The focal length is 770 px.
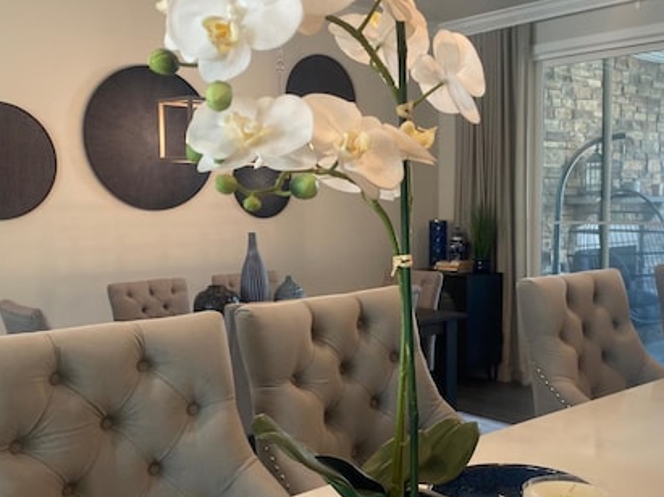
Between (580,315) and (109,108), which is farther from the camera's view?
(109,108)

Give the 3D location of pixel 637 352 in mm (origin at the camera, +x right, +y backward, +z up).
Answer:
(921, -2225, -313)

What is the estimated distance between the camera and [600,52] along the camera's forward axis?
503cm

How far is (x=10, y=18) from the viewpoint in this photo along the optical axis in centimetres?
418

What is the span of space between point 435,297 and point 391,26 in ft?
11.0

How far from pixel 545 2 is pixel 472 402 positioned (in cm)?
272

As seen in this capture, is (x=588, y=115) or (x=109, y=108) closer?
(x=109, y=108)

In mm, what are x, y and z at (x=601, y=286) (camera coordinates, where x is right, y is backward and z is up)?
(813, -2244, -113)

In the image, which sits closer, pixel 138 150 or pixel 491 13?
pixel 138 150

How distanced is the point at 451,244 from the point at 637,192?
1.40 m

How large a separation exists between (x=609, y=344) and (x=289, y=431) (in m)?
1.12

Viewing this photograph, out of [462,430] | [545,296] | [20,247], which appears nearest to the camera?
[462,430]

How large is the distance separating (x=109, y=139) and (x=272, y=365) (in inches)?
126

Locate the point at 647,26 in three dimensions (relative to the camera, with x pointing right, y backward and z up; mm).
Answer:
(1970, -4716, 1390)

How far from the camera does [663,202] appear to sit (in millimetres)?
4831

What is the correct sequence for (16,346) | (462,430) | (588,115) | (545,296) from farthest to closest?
(588,115), (545,296), (16,346), (462,430)

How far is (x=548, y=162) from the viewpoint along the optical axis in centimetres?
543

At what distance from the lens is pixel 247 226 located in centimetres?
505

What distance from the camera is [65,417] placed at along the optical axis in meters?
1.30

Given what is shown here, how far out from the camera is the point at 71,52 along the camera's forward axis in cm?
437

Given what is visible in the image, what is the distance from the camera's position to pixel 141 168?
181 inches

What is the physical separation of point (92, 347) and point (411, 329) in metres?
0.85

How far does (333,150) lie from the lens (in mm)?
598
